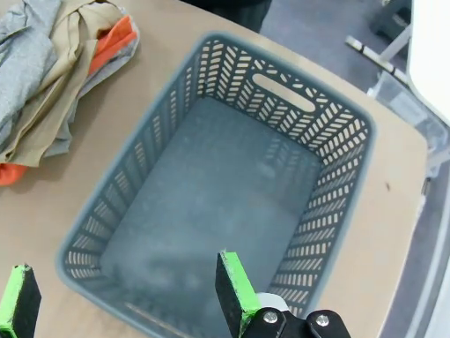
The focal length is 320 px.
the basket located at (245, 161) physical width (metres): 0.221
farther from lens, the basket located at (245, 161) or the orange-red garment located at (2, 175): basket
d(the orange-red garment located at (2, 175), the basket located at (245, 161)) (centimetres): 30.6
